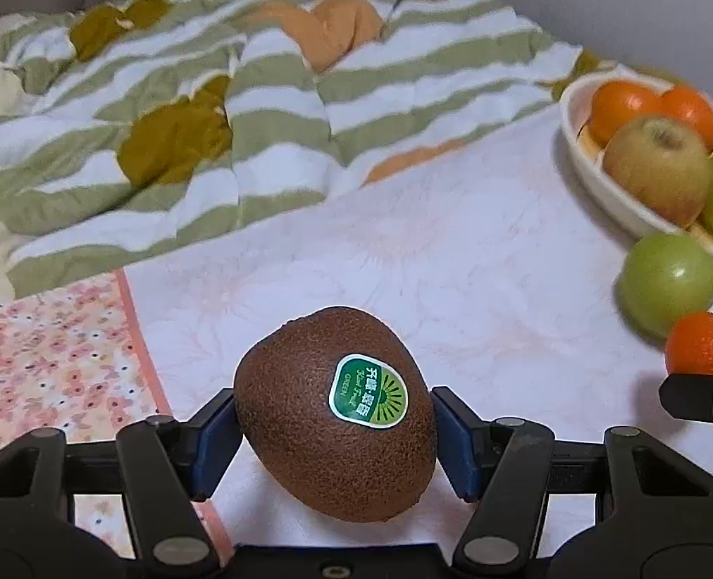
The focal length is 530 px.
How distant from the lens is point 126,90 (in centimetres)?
69.4

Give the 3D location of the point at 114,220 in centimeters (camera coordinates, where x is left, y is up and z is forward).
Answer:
(27.3, 7.8, 54.9)

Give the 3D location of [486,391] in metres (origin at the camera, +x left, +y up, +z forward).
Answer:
(-0.059, -0.046, 0.230)

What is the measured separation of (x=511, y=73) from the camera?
2.454ft

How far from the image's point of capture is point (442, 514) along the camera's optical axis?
195mm

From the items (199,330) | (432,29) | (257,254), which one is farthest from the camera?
(432,29)

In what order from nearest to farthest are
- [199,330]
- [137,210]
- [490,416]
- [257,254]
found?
[490,416], [199,330], [257,254], [137,210]

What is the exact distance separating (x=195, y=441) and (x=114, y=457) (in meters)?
0.020

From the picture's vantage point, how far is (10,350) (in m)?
0.240

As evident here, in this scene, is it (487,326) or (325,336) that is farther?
(487,326)

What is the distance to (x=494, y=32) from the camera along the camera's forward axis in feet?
2.675

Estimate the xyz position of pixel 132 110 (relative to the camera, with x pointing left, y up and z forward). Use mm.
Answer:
(316, 253, 667)

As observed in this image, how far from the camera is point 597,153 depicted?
329 mm

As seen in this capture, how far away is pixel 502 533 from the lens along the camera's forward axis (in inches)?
2.66

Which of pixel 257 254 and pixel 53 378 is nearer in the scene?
pixel 53 378

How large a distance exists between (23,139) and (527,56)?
0.786 m

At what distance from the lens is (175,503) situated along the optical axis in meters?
0.074

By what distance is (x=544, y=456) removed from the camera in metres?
0.091

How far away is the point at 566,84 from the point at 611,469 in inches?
26.62

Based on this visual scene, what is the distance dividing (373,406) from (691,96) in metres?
0.361

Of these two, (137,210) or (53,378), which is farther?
(137,210)

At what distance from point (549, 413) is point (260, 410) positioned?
0.484 ft

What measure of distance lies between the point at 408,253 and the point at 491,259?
45 mm
